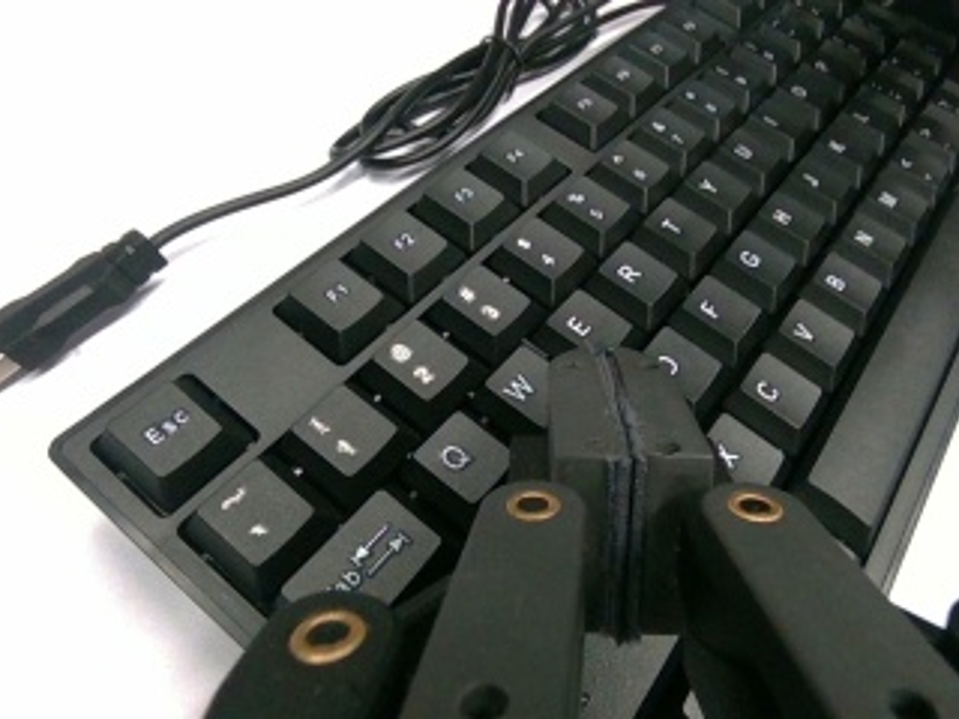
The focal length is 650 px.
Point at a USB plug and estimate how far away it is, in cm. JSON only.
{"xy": [40, 325], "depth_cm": 12.9}
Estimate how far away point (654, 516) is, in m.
0.08
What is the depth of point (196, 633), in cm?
11.1
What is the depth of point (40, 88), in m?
0.18
